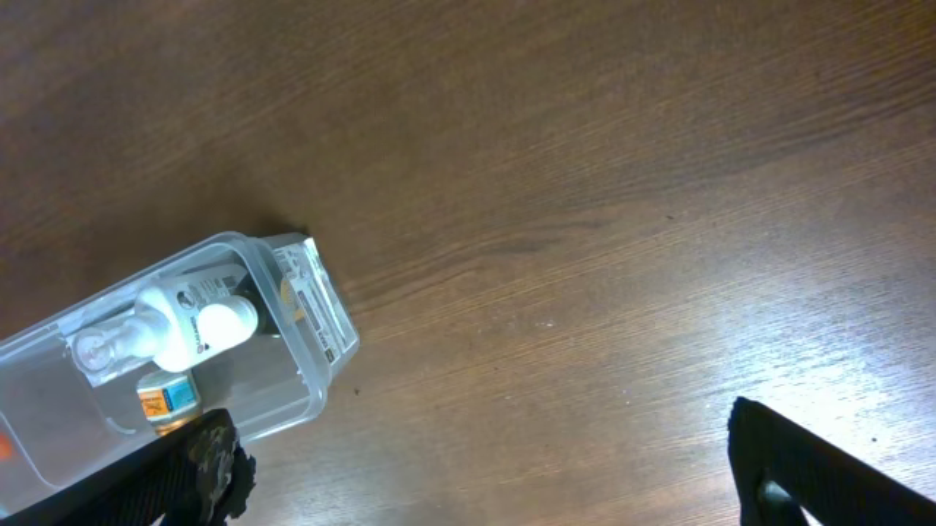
To place the container at (x=73, y=421) at the white cap at (x=228, y=319), the robot would have to move it horizontally to the right in the image.
In image terms, the vertical direction the white bottle must move to reach the container at (x=73, y=421) is down.
The way the container at (x=73, y=421) must go, vertically in the frame, to land at the white cap at (x=228, y=319) is up.
